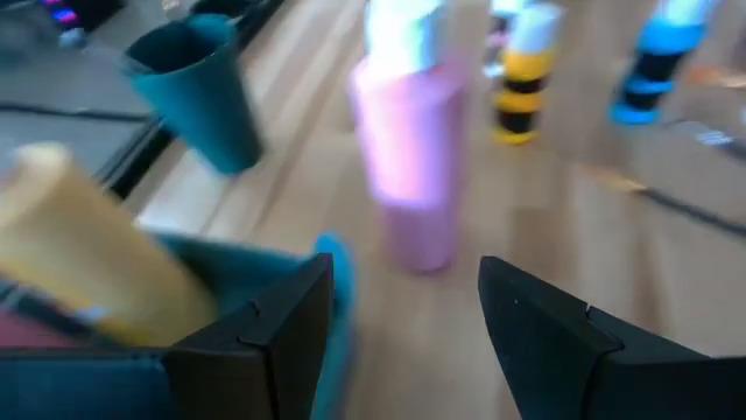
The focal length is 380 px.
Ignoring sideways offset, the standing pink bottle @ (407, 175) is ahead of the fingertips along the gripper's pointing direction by 0.074 m.
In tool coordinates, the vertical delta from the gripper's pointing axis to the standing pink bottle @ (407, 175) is 0.012 m up.
